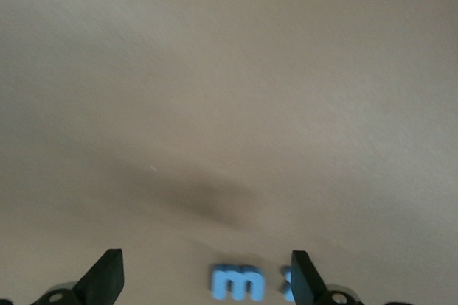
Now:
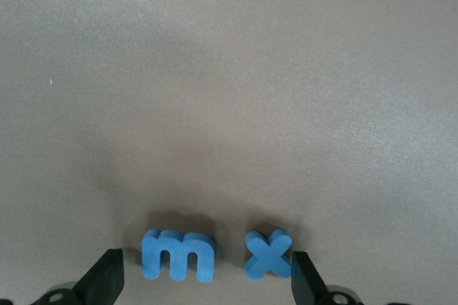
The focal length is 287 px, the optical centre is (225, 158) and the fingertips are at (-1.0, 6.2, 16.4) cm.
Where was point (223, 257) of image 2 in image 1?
[269, 283]
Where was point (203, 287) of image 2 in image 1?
out of view
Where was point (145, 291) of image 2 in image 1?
out of view
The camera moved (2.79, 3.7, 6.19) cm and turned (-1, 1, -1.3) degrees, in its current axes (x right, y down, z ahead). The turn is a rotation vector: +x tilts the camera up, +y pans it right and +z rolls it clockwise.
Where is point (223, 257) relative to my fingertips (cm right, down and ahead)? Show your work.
In image 1: (269, 283)
Lens distortion: small
With the camera's turn undone = (269, 283) rotated by (1, -1, 1.3) degrees = (261, 278)
Disparity in x = 261 − 223 = 38 px
Pixels from centre = 261 − 225 = 36 px
Depth = (focal length × move right − pixels from centre × move ahead) ÷ disparity = (287 × 2.79 − 36 × 6.19) ÷ 38 = (800.73 − 222.84) ÷ 38 = 577.89 ÷ 38 = 15.2 cm
Right of the camera = (x − centre x) × depth ÷ focal length = (223 − 225) × 15.2 ÷ 287 = -0.1 cm
Down from the camera = (y − centre y) × depth ÷ focal length = (257 − 158) × 15.2 ÷ 287 = 5.2 cm
Offset = (right, down, depth) − fingertips = (-0.1, 5.2, 15.2) − (-1.0, 6.2, 16.4) = (0.9, -1.0, -1.2) cm
Would closing now pinch that exact spot? maybe
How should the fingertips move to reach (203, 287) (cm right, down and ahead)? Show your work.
In image 1: out of view, so can't triangulate
Depth ≈ 15.4 cm
Right of the camera = (x − centre x) × depth ÷ focal length = (203 − 225) × 15.4 ÷ 287 = -1.2 cm
Down from the camera = (y − centre y) × depth ÷ focal length = (287 − 158) × 15.4 ÷ 287 = 6.9 cm
Offset = (right, down, depth) − fingertips = (-1.2, 6.9, 15.4) − (-1.0, 6.2, 16.4) = (-0.2, 0.7, -1.0) cm
Would closing now pinch that exact spot? yes
